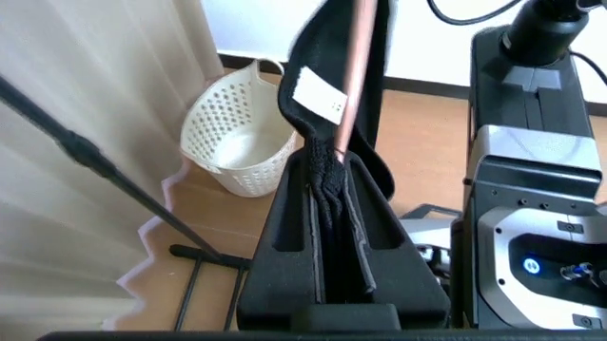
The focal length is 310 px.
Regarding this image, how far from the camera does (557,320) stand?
0.334 m

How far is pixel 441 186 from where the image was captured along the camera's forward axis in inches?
51.00

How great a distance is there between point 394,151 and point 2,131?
4.210 feet

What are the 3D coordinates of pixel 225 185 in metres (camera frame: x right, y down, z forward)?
(-0.294, 0.057, 1.174)

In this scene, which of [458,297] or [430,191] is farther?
[430,191]

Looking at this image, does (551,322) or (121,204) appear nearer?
(551,322)

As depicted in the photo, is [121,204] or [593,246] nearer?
[593,246]

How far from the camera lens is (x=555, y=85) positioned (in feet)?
1.526

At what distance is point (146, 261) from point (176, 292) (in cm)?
16.5

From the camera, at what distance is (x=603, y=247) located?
0.357 metres

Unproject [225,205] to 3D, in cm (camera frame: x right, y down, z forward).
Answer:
(-32.3, 14.5, 127.5)

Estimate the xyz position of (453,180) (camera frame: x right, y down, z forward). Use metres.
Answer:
(0.638, 0.044, 1.304)

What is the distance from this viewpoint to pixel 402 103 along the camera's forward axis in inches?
60.24

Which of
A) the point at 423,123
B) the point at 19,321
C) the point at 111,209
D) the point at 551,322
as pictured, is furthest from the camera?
the point at 423,123

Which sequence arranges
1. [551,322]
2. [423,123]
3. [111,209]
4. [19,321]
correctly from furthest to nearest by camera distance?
[423,123] > [111,209] > [19,321] > [551,322]

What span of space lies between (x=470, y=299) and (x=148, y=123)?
3.341 ft

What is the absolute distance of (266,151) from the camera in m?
1.365

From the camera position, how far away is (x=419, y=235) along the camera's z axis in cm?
92.2

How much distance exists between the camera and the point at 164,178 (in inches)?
47.69

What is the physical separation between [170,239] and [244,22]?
3.219ft

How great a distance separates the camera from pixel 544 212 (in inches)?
15.39

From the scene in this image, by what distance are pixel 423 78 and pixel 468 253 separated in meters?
1.243
